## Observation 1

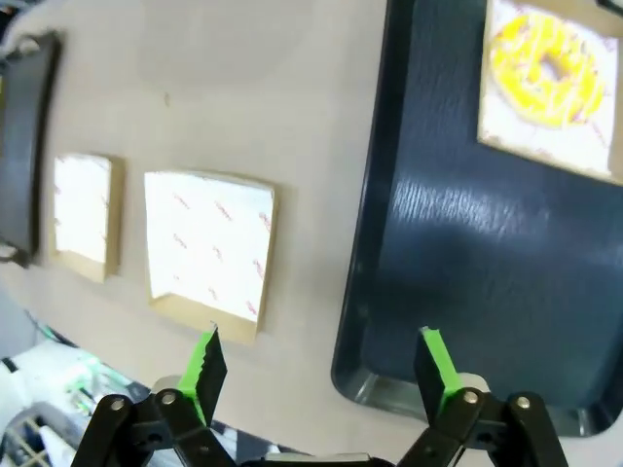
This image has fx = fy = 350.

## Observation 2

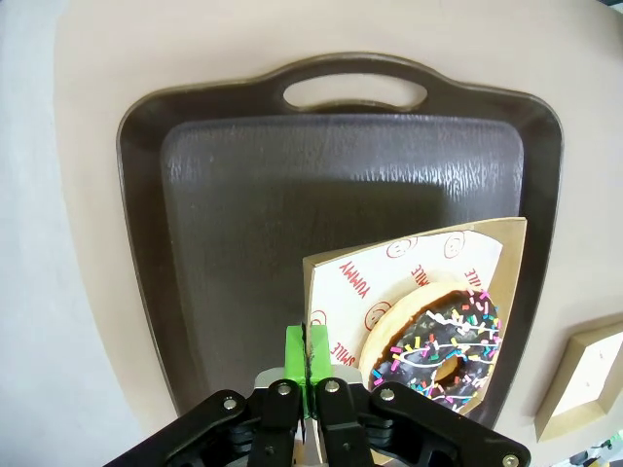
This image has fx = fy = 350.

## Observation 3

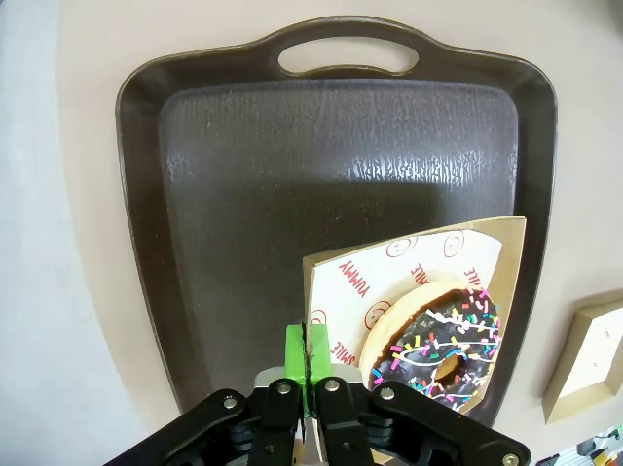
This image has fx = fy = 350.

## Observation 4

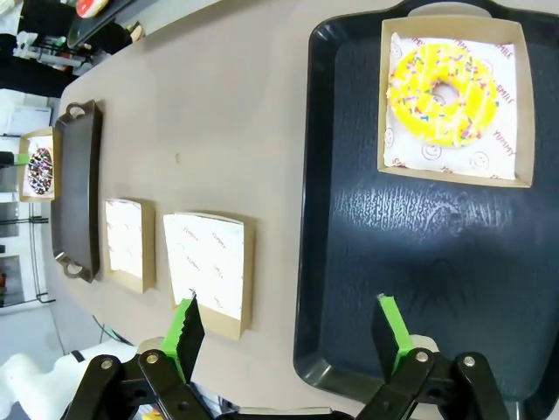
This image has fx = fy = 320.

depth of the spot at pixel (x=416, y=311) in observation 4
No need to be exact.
About 27 cm.
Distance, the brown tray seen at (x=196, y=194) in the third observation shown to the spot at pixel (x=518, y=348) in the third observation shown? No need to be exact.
About 28 cm.
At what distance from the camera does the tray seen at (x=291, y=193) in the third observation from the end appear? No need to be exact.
About 23 cm.
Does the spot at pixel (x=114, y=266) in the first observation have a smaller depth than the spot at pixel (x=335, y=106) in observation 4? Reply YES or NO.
NO.
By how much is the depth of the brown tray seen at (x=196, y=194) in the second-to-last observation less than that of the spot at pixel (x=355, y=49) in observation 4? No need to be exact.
6 cm.
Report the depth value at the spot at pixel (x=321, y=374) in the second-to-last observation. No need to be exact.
About 11 cm.
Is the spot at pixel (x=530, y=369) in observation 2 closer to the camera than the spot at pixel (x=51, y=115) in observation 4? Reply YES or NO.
YES.
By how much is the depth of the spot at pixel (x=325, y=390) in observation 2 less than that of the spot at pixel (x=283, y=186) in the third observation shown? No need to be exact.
13 cm.
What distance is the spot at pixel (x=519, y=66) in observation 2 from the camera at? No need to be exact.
About 20 cm.
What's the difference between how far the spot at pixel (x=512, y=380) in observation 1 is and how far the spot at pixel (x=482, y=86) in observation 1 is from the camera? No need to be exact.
About 5 cm.
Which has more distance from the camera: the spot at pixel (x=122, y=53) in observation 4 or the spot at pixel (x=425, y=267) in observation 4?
The spot at pixel (x=122, y=53) in observation 4.
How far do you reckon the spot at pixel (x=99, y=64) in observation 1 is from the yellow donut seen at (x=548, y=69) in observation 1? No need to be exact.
About 49 cm.
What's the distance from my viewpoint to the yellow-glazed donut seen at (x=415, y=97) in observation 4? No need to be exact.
About 23 cm.
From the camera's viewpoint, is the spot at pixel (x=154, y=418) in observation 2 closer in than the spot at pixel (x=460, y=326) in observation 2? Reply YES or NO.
NO.
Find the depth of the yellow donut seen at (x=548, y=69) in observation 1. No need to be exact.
About 19 cm.
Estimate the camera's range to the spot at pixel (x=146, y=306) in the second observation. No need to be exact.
About 23 cm.
